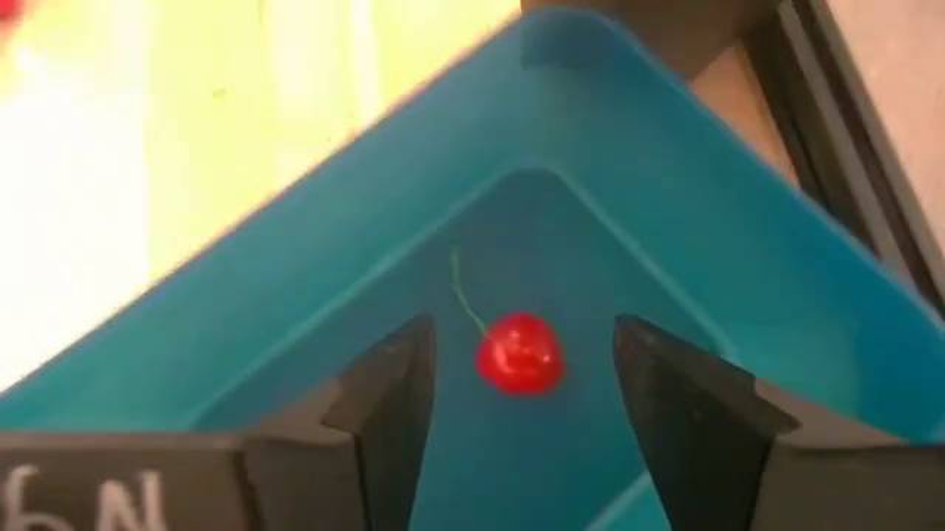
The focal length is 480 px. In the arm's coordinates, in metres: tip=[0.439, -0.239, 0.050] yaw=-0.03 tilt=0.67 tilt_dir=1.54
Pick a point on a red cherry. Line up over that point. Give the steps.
Red cherry: pixel (516, 354)
Where the gripper would land: (502, 370)
Offset right in the image ≈ 0.005 m
Offset up in the image ≈ 0.005 m
Image right, in the arm's axes = (cos(yaw), sin(yaw)) = (cos(-0.03), sin(-0.03)) = (1.000, -0.030)
Image up, in the arm's axes = (-sin(yaw), cos(yaw)) = (0.030, 1.000)
Move = offset right × image right + offset up × image up = 0.005 × (1.000, -0.030) + 0.005 × (0.030, 1.000) = (0.005, 0.005) m
New position = tip + move = (0.439, -0.239) + (0.005, 0.005) = (0.444, -0.234) m
Distance to move = √(0.005² + 0.005²) = 0.007 m
Lined up before the move (within 0.02 m)? 0.007 < 0.02, so yes
